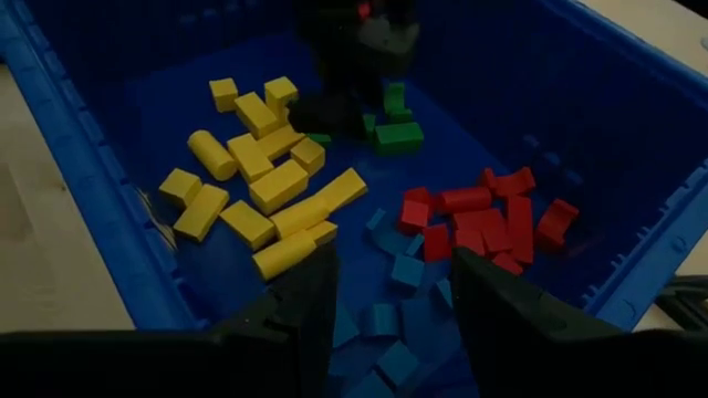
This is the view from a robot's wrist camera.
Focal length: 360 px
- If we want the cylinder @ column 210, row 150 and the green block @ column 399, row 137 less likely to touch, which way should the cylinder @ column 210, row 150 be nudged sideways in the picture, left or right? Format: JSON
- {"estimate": "left"}
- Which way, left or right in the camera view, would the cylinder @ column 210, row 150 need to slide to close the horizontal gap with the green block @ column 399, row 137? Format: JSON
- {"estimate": "right"}
